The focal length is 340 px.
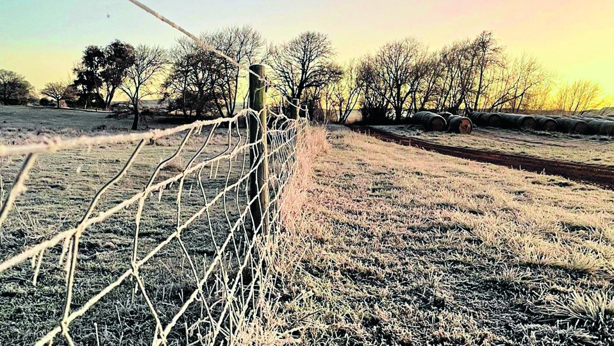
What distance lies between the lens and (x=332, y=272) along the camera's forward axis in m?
2.34

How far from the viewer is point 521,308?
6.59ft

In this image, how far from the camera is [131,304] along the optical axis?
2.02 metres

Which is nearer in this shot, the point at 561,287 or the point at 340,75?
the point at 561,287

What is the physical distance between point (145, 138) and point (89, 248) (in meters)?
2.60

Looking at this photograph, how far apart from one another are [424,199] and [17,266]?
3.91 m

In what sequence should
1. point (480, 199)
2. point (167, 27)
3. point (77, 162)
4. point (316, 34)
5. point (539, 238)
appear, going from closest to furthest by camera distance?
point (167, 27)
point (539, 238)
point (480, 199)
point (77, 162)
point (316, 34)

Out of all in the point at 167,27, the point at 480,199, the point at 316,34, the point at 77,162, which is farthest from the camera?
the point at 316,34

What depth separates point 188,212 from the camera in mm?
3775

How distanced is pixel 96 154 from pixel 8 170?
7.98 feet

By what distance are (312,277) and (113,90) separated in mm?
28304

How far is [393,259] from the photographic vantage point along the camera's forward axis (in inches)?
101

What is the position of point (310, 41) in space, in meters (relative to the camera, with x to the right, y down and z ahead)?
(0.32, -11.66, 30.09)

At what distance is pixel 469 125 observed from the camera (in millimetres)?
18281

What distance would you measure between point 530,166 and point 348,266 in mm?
7503

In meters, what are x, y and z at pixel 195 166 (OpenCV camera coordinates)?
(-0.39, -0.02, 1.20)

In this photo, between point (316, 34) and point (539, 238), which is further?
point (316, 34)

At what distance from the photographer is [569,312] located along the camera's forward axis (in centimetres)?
191

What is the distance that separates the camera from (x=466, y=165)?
7277mm

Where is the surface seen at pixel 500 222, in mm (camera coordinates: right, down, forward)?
(1835, 472, 3219)

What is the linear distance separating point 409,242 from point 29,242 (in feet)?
10.7

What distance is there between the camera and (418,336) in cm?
179

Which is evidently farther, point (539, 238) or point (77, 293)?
point (539, 238)
